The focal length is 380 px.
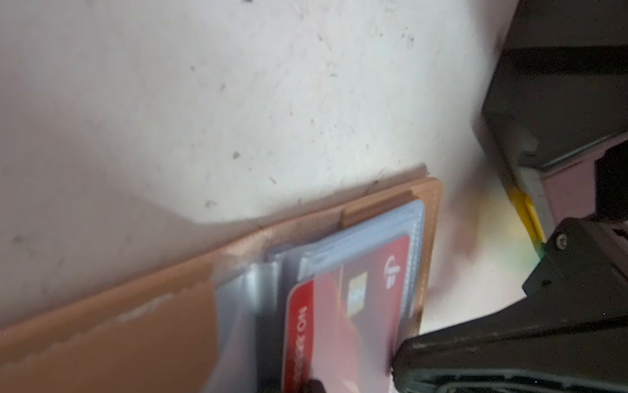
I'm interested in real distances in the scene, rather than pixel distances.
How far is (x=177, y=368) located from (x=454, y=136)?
13.4 centimetres

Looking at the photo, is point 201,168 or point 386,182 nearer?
point 201,168

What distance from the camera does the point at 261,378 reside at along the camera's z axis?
9.3cm

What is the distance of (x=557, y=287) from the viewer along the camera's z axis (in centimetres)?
13.6

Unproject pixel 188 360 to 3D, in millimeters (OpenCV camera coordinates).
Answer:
(-26, 31, 76)

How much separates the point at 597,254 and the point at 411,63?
3.88 inches

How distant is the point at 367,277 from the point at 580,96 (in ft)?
0.376

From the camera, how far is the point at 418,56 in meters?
0.123

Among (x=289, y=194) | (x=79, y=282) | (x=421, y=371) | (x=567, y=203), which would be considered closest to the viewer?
(x=79, y=282)

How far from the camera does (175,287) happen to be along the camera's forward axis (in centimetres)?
7.2

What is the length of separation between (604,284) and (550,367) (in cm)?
3.8

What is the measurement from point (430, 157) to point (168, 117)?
10.8 centimetres

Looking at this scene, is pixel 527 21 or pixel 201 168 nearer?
pixel 201 168

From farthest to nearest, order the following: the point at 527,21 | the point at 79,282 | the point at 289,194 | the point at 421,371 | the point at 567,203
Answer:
the point at 567,203 > the point at 527,21 > the point at 421,371 > the point at 289,194 > the point at 79,282

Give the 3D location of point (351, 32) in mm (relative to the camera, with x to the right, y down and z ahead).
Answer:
(9, -39, 95)

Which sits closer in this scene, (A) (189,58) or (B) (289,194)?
(A) (189,58)

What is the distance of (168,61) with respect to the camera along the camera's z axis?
0.062 m

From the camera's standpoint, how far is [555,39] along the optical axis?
0.523ft

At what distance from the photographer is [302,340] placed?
91 millimetres

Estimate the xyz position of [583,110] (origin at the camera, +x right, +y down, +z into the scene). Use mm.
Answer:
(103, -31, 150)

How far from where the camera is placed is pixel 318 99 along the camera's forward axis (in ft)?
0.299

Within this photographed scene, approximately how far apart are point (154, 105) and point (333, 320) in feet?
0.220

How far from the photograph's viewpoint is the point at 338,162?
103 millimetres
